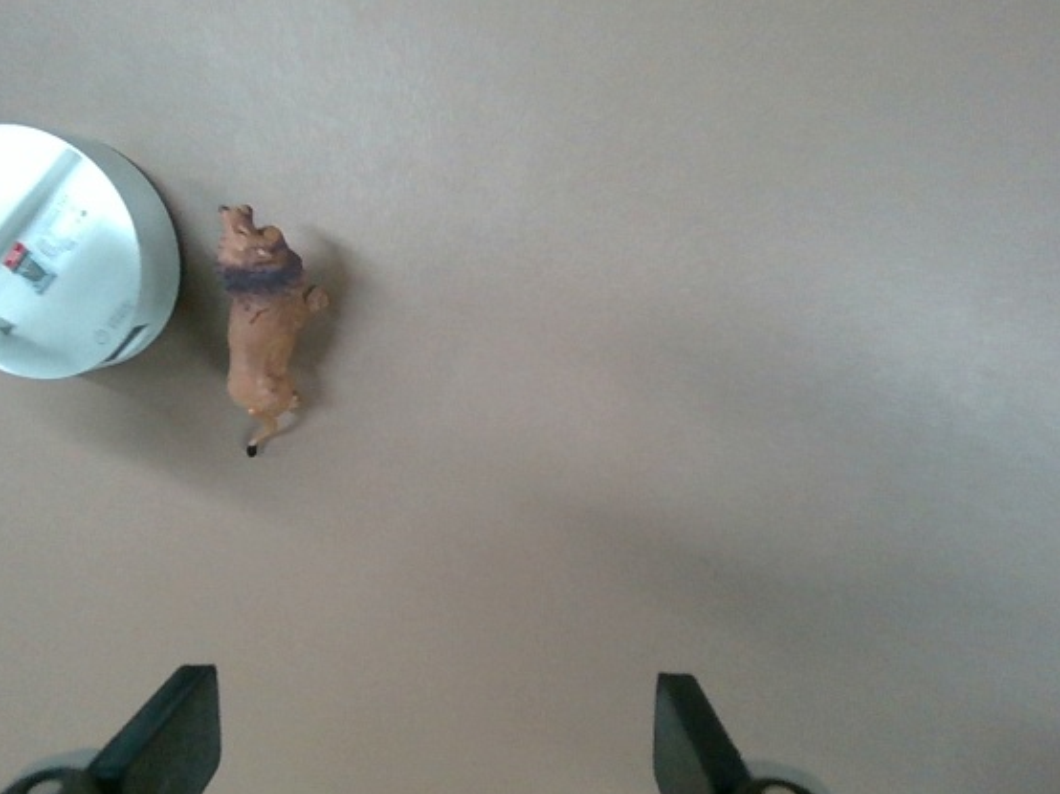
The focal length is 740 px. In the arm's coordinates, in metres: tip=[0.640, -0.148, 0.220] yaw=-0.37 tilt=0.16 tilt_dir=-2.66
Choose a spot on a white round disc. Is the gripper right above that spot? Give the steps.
White round disc: pixel (43, 253)
Where the gripper would land: (509, 467)
Gap right in the picture ≈ -0.220 m
Gap up in the picture ≈ 0.112 m
Picture right, in the arm's axes = (cos(yaw), sin(yaw)) = (cos(-0.37), sin(-0.37)) = (0.932, -0.362)
Picture up, in the arm's axes = (-sin(yaw), cos(yaw)) = (0.362, 0.932)
Move = gap right × picture right + gap up × picture up = -0.220 × (0.932, -0.362) + 0.112 × (0.362, 0.932) = (-0.164, 0.184) m
New position = tip + move = (0.640, -0.148) + (-0.164, 0.184) = (0.476, 0.036) m
Length of the move = √((-0.164)² + 0.184²) = 0.246 m
Lined up (within 0.02 m)? 0.246 ≥ 0.02, so no
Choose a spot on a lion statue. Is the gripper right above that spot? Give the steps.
Lion statue: pixel (261, 328)
Where the gripper would land: (509, 467)
Gap right in the picture ≈ -0.102 m
Gap up in the picture ≈ 0.076 m
Picture right, in the arm's axes = (cos(yaw), sin(yaw)) = (cos(-0.37), sin(-0.37)) = (0.932, -0.362)
Picture up, in the arm's axes = (-sin(yaw), cos(yaw)) = (0.362, 0.932)
Move = gap right × picture right + gap up × picture up = -0.102 × (0.932, -0.362) + 0.076 × (0.362, 0.932) = (-0.068, 0.108) m
New position = tip + move = (0.640, -0.148) + (-0.068, 0.108) = (0.572, -0.040) m
Length of the move = √((-0.068)² + 0.108²) = 0.128 m
Lined up (within 0.02 m)? 0.128 ≥ 0.02, so no
